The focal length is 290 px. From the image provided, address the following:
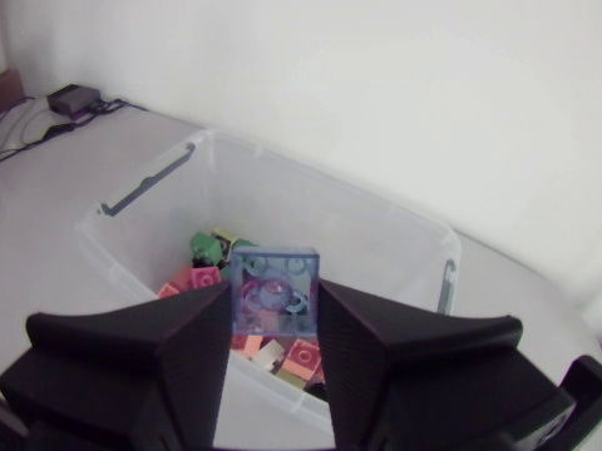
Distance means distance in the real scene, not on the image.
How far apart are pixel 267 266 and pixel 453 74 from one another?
419mm

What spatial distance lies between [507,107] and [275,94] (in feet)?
1.357

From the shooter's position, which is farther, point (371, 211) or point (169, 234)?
point (169, 234)

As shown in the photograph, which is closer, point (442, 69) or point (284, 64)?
point (442, 69)

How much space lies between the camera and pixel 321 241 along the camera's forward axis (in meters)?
0.305

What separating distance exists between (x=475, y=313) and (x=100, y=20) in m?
1.128

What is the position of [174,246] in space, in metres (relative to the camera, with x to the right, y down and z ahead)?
(-0.144, 0.025, 0.305)

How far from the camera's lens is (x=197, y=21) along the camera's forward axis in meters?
0.442

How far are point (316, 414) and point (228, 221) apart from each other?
263 millimetres

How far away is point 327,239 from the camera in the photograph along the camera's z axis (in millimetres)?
299

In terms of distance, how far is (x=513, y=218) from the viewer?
1.418ft

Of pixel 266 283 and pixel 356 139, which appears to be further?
pixel 356 139

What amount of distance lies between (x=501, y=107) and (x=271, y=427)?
0.527 metres

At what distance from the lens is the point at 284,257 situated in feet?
0.320

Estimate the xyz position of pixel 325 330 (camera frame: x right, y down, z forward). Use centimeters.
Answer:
(0.8, 3.3, 8.5)

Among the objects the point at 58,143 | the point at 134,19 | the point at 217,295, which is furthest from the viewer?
the point at 58,143

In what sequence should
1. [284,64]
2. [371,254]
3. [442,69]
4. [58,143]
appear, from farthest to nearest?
[58,143]
[284,64]
[442,69]
[371,254]

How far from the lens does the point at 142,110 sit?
2.163ft

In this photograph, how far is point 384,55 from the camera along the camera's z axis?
37.1 centimetres

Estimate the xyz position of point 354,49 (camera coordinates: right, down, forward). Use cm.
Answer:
(9.0, -27.6, 38.4)

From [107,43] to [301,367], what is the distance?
920 millimetres

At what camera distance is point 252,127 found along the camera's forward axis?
57.0cm

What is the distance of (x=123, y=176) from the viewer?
47.2cm
